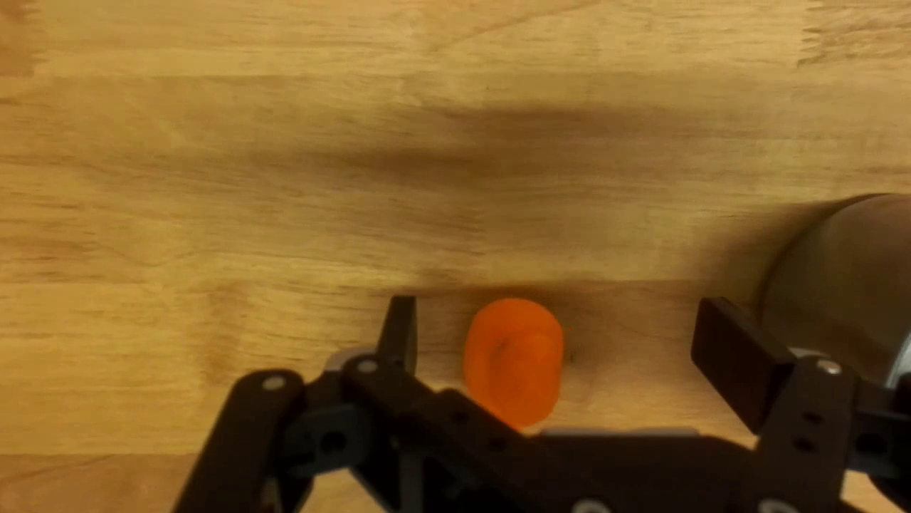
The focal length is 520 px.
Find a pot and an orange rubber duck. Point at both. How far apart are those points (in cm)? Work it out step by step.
Pot: pixel (840, 284), depth ≈ 16.2 cm
Orange rubber duck: pixel (514, 356), depth ≈ 17.8 cm
Offset in the image plane ≈ 10.3 cm
Depth offset = 17.8 - 16.2 = 1.6 cm
Straight-line distance = sqrt(offset in the image plane^2 + depth offset^2) = sqrt(10.3^2 + 1.6^2) = 10.4 cm
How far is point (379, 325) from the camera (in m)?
0.210
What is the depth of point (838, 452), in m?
0.083
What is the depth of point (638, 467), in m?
0.088
